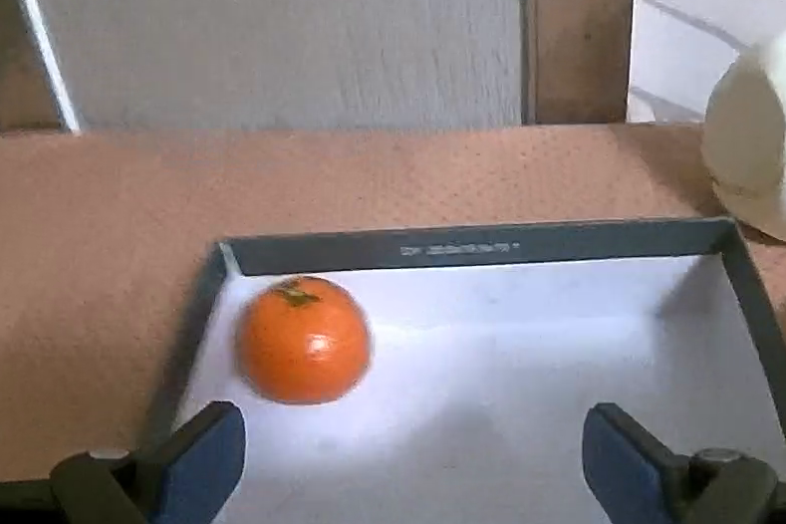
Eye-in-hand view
Relative to the dark-rimmed white-floored box near (756, 297), is the single tangerine on the left or the right in the image?

left

Is the single tangerine less wide than 0.8 inches?

No.

